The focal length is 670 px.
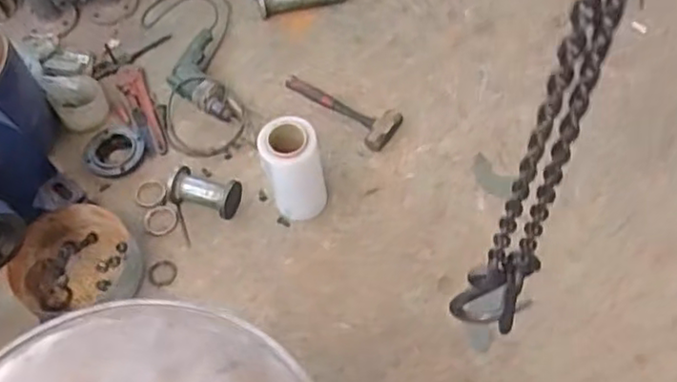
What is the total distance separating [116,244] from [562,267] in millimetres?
971

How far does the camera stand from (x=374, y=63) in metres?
1.807

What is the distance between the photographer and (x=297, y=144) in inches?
53.38

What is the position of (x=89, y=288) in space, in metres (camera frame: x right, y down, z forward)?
(-0.545, 0.213, 1.460)

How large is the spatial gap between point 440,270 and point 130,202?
73.4 centimetres

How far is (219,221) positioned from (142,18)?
736mm

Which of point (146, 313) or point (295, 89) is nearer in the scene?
point (146, 313)

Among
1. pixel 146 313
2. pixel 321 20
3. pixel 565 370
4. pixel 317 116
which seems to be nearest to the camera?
pixel 146 313

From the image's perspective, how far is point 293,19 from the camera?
1.895 metres

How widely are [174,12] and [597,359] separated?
141.6cm

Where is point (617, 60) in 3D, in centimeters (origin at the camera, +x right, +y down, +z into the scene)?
(71.8, -33.5, 172.2)

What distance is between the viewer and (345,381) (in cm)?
130.9

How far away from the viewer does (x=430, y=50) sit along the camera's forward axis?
179.2cm

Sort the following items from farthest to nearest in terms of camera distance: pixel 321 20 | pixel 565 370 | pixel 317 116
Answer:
1. pixel 321 20
2. pixel 317 116
3. pixel 565 370

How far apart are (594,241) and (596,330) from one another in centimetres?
19.6

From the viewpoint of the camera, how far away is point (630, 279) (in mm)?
1375

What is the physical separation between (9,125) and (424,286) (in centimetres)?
91.2

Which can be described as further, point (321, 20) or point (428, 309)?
point (321, 20)

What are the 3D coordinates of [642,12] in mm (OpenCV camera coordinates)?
(819, -480, 1804)

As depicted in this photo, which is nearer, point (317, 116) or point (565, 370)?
point (565, 370)

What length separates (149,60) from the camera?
182.2 centimetres

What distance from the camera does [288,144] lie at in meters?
1.357

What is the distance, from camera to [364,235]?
152.4cm
